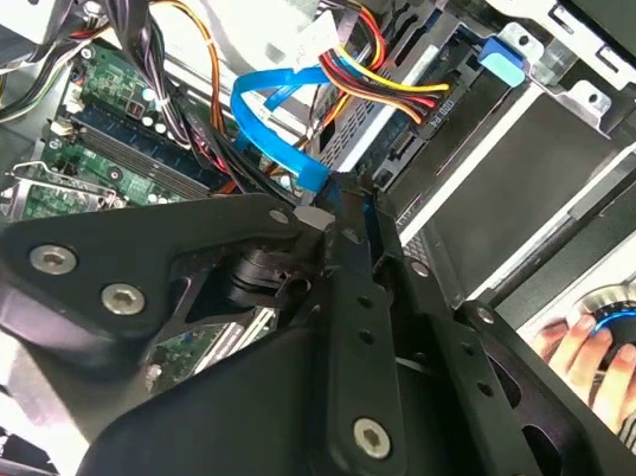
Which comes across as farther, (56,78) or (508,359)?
(56,78)

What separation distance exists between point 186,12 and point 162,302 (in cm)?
25.6

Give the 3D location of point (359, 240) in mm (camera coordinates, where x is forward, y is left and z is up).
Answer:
(118, -10, -1)

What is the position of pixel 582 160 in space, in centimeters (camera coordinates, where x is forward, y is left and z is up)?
(19.5, -11.1, 3.3)

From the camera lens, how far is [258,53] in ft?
1.015

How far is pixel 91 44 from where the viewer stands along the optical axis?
29.1cm

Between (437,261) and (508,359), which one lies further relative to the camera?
(437,261)

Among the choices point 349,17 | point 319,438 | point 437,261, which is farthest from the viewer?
point 437,261

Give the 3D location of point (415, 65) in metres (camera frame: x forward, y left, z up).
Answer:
(0.173, -0.036, 0.064)

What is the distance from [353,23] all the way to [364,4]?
5.42 inches

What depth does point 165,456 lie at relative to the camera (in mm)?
56

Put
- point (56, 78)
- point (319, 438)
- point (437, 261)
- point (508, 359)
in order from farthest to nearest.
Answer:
point (56, 78)
point (437, 261)
point (508, 359)
point (319, 438)

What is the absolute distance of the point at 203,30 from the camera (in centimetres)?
28.1

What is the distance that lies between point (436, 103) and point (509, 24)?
1.34 inches

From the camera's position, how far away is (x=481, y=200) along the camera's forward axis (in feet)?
0.873

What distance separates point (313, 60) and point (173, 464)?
15.6cm

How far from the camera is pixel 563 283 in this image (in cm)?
19.5

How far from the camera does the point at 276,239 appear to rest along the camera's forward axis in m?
0.104

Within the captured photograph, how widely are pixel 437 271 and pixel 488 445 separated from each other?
204 millimetres

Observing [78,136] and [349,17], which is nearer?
[349,17]

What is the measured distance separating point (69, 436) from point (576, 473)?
0.086m

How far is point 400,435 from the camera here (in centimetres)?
6.5

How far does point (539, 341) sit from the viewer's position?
0.450 meters
